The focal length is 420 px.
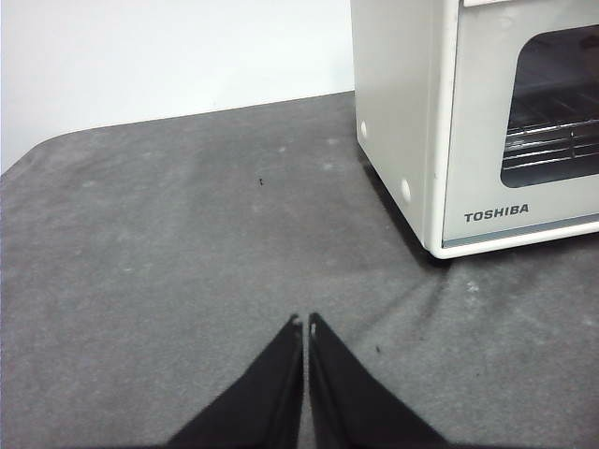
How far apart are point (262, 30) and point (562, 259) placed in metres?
0.52

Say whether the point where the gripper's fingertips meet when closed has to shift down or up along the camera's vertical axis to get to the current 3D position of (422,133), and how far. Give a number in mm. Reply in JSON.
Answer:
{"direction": "up", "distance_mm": 81}

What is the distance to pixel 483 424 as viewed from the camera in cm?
21.3

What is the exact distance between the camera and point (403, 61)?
0.26 metres

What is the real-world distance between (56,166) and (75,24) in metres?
0.21

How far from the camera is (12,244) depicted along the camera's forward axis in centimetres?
41.9

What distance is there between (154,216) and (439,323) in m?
0.29

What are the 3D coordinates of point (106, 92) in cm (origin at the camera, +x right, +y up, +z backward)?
(-31.0, 20.6, -66.1)

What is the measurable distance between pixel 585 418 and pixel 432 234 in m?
0.12

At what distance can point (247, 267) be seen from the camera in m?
0.34

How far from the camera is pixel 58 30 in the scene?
0.61 metres

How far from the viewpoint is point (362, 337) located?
268 mm

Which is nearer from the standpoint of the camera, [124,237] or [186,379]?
[186,379]

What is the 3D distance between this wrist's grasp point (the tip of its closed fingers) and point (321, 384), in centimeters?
4.9

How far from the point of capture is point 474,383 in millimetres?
232

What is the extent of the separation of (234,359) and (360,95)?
0.26 m

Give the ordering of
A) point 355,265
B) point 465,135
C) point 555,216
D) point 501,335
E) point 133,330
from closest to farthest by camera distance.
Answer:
point 465,135 → point 501,335 → point 555,216 → point 133,330 → point 355,265

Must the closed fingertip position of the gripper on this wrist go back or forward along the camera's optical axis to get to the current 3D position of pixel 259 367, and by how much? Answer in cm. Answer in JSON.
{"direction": "back", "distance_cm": 4.5}

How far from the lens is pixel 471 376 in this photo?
0.24 metres

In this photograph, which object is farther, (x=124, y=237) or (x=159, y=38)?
(x=159, y=38)

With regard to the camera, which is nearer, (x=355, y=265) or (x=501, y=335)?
(x=501, y=335)

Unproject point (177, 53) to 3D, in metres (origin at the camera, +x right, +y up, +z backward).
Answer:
(-0.194, 0.258, -0.641)

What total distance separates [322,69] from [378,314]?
0.50 m

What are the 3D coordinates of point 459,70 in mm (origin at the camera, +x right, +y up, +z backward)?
(76, 77, -213)

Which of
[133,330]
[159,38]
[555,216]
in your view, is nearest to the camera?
[555,216]

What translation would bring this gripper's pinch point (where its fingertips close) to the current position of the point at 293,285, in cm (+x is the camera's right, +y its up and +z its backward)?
(-1.0, -1.9, -18.4)

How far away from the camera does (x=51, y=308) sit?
329 millimetres
